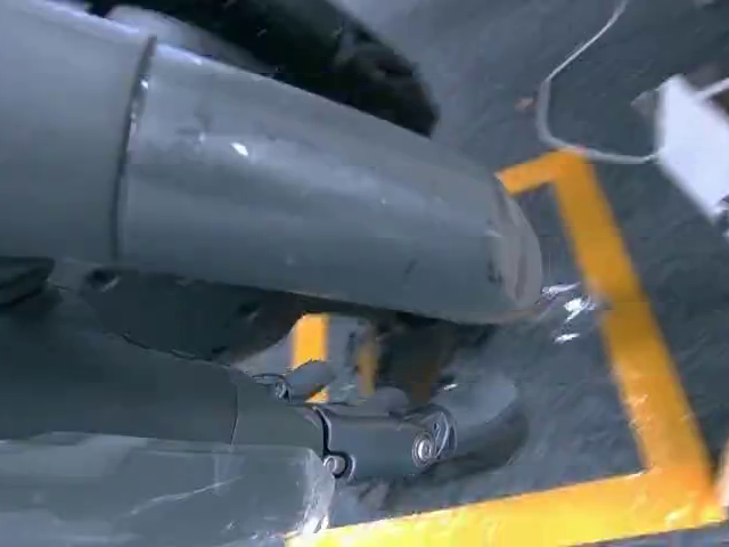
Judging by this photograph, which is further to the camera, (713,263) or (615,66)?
(615,66)

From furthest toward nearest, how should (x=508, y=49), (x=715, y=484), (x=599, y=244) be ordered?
(x=508, y=49) → (x=599, y=244) → (x=715, y=484)

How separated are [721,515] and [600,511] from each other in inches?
4.42

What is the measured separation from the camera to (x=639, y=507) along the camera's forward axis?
505mm

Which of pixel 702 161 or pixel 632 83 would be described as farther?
pixel 632 83

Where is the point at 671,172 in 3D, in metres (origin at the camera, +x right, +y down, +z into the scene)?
(0.453, -0.149, 0.705)

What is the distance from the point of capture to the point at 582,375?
1.990ft

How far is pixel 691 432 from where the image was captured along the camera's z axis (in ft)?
1.71

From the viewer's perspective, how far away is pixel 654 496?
0.51 meters

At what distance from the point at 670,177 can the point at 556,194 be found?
16.1 cm

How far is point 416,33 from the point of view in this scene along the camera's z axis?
123.4 cm

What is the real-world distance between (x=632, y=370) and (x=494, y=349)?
0.572ft

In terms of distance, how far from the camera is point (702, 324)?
57.5 centimetres

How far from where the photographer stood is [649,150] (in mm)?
742

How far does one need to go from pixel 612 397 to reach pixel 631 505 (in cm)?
12.1

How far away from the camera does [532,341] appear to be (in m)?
0.66

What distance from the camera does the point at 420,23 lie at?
1251mm

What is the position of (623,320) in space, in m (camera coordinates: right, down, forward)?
(0.335, 0.061, 0.621)

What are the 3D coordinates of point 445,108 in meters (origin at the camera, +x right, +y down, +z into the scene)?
(0.170, -0.342, 1.020)

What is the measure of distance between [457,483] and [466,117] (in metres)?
0.68

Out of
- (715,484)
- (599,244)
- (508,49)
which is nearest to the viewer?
(715,484)

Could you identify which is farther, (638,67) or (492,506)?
(638,67)

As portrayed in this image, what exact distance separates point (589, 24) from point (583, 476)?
0.86 metres
